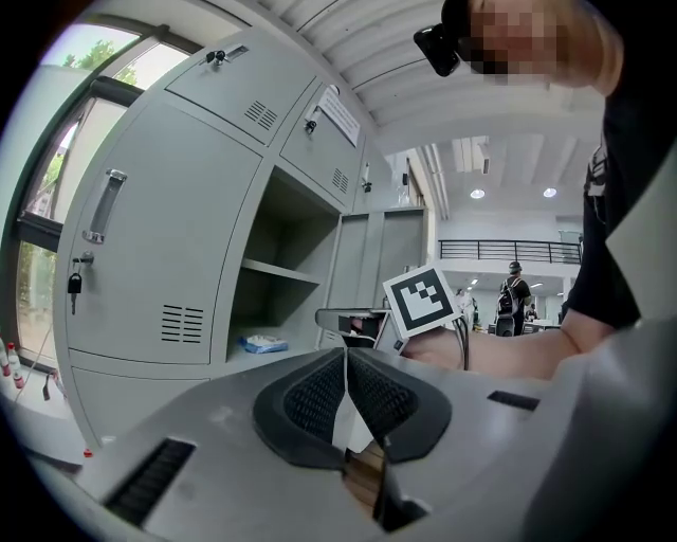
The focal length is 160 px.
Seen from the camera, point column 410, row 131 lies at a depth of 1.18 m.
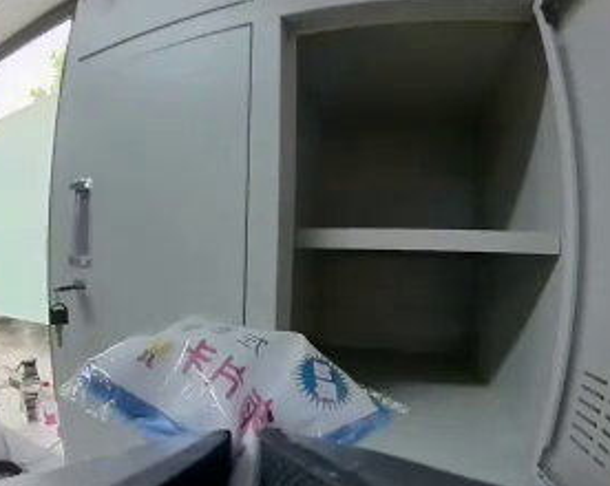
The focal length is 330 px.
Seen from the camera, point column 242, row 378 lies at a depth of 0.12 m.
